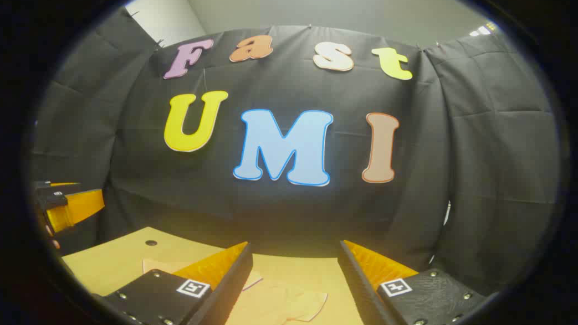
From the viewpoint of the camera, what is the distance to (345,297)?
0.34 meters

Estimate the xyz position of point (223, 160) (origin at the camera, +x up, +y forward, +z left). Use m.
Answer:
(0.009, 0.635, 0.247)

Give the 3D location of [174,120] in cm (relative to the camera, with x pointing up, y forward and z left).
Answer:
(21.5, 65.6, 51.4)

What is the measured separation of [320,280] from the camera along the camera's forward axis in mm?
445

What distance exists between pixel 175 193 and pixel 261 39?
3.132ft

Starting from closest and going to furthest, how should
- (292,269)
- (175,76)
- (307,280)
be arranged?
(307,280) → (292,269) → (175,76)

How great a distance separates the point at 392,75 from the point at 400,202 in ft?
2.10

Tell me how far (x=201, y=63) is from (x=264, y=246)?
3.444 ft

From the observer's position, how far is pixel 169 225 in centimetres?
62.0

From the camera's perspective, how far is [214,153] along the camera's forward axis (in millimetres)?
638

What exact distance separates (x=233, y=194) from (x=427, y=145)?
0.81 meters

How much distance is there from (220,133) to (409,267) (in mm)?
1051

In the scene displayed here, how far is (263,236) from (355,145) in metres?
0.52

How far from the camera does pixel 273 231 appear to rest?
624 mm

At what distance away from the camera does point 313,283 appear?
428mm

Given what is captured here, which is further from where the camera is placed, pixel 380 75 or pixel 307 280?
pixel 380 75

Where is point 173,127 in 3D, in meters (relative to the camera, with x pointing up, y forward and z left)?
(0.179, 0.652, 0.509)

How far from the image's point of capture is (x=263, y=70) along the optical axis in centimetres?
68.6

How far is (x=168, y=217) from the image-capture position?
0.62 metres

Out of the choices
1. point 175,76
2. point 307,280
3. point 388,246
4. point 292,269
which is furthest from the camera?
point 175,76

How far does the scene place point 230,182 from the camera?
2.056 ft

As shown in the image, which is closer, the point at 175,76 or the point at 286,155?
the point at 286,155

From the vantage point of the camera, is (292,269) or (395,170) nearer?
(292,269)
